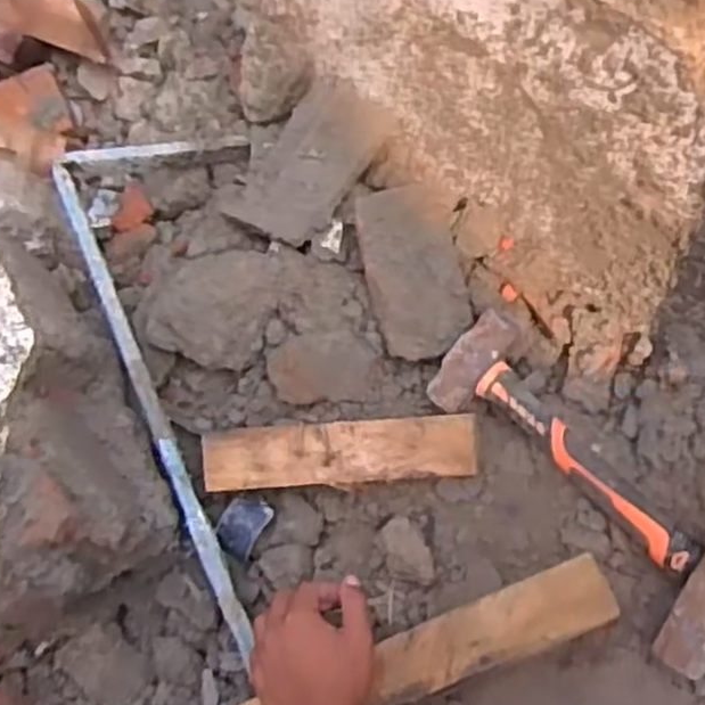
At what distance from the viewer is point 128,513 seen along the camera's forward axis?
28.34 inches

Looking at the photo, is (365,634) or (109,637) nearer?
(365,634)

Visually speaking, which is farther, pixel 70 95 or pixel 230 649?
pixel 70 95

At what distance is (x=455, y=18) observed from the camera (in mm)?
667

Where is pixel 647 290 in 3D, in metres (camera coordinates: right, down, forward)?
(0.256, -0.053, 0.707)

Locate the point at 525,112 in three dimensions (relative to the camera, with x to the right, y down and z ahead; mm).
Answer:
(141, -192, 673)

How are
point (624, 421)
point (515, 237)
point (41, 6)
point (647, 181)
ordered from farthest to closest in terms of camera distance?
point (41, 6) → point (515, 237) → point (624, 421) → point (647, 181)

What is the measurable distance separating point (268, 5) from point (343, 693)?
2.238ft

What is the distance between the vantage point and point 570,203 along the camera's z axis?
71.0 centimetres

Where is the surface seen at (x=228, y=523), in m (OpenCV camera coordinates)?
(-0.113, 0.160, 0.784)

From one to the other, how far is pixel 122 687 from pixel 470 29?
634 millimetres

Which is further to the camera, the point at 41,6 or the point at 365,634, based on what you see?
the point at 41,6

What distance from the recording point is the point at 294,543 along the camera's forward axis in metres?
0.771

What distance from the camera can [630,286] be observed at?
72.2cm

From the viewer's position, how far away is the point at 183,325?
830mm

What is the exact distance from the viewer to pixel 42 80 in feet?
3.313

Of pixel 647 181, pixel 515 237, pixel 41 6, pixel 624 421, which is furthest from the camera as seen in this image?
pixel 41 6

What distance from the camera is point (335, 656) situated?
64.3 cm

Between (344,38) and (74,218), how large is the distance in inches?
12.45

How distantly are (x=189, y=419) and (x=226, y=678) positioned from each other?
10.01 inches

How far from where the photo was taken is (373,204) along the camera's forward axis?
81.0cm

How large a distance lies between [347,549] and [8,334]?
0.356 metres

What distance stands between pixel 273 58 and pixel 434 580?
1.870ft
